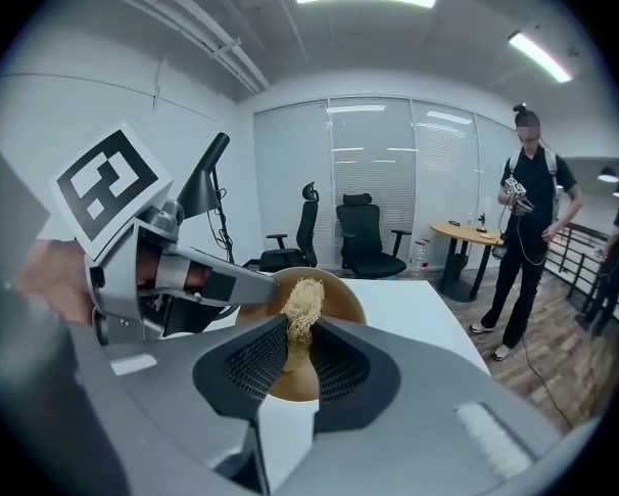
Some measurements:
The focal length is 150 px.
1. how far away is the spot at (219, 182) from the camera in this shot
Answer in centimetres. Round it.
About 166 cm
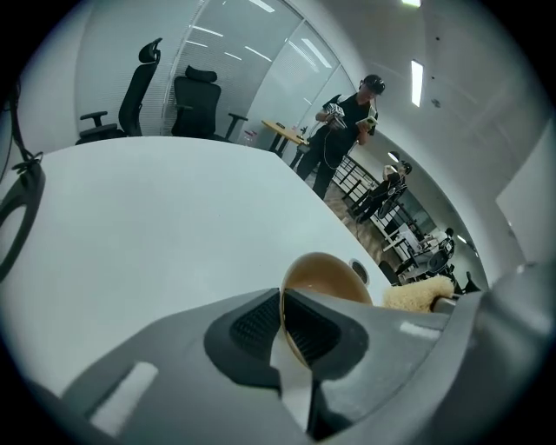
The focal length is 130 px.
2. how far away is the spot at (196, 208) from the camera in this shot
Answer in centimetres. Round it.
About 16 cm
